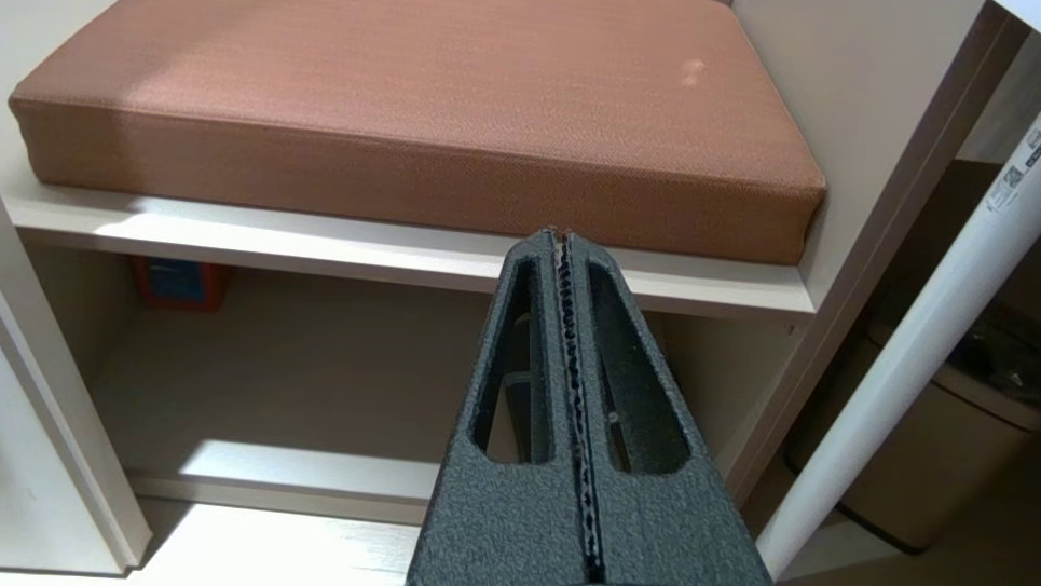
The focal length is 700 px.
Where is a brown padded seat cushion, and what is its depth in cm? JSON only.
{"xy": [301, 80], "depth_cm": 59.9}
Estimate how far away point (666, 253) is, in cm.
61.9
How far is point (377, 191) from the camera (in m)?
0.59
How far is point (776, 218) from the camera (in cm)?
58.9
